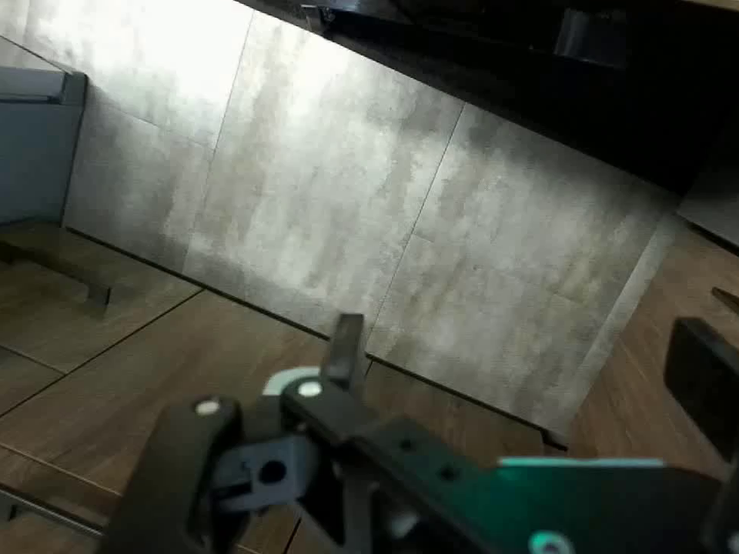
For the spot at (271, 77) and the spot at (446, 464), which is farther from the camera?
spot at (271, 77)
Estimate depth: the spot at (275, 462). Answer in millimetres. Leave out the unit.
116
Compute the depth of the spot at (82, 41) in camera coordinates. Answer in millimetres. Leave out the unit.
1228
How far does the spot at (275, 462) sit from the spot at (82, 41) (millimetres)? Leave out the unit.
1361
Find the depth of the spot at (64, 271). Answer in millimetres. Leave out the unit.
1041
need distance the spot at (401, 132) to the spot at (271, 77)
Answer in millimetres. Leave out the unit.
288
